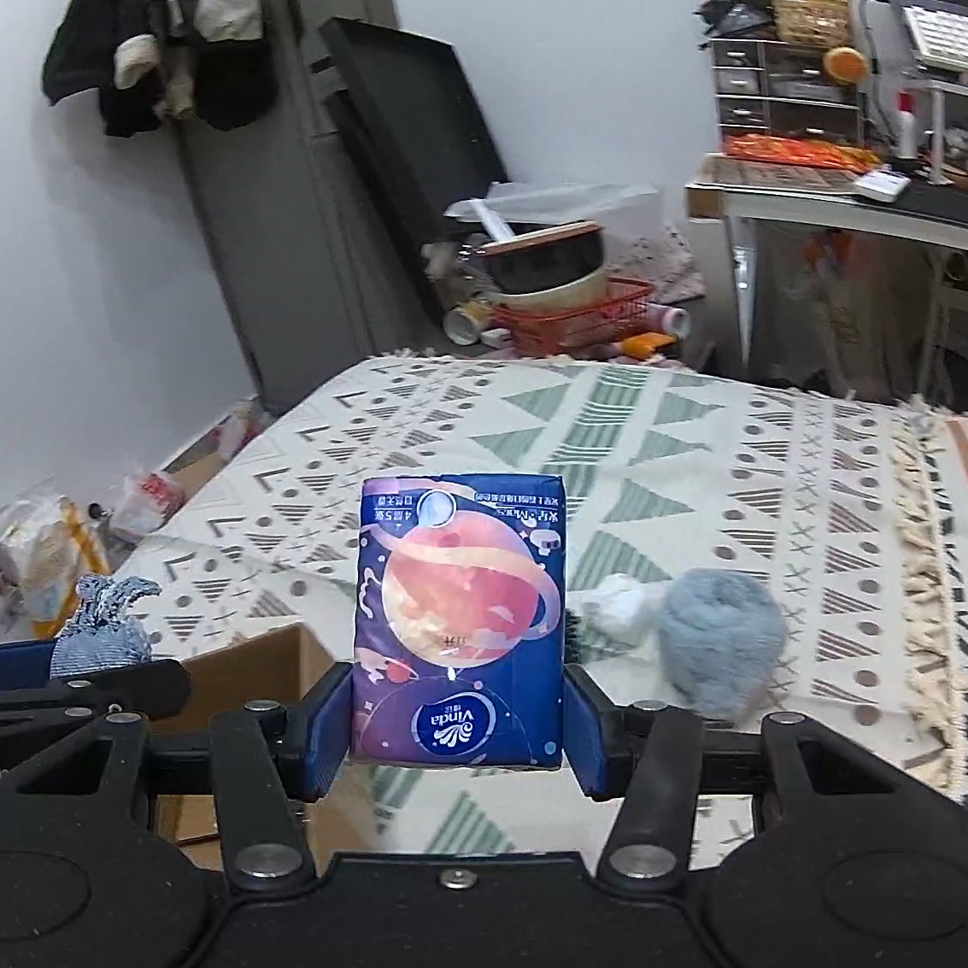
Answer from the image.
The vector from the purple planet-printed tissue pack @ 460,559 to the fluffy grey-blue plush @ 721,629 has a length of 0.25 metres.
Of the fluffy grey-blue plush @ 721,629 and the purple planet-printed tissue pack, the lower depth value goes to the purple planet-printed tissue pack.
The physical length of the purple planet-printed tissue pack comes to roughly 0.06 metres.
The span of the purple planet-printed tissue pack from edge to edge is 0.04 metres.
